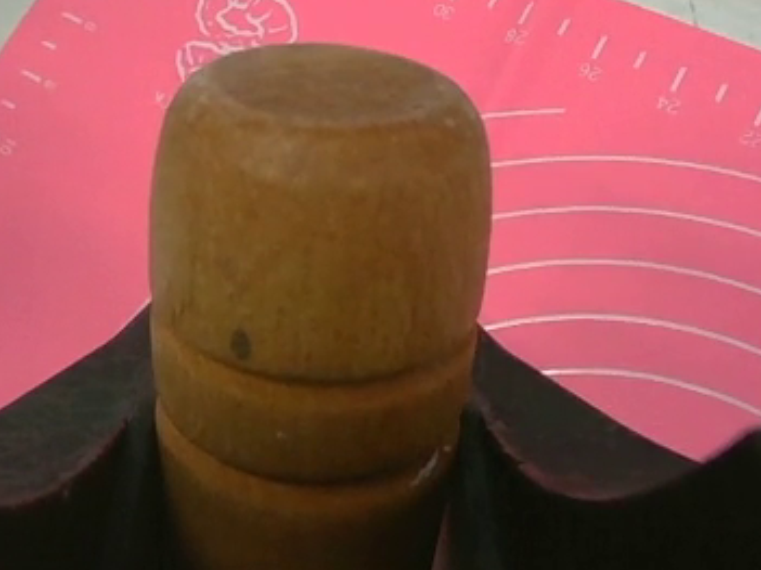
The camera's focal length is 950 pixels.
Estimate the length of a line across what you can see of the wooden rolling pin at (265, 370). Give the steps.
Real size: about 2.5 cm
Edges: (155, 369), (470, 373)
Size in the image = sqrt((470 - 155)^2 + (373 - 369)^2) = 315 px
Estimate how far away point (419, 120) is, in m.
0.068
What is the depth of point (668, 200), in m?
0.204
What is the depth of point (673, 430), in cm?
18.8
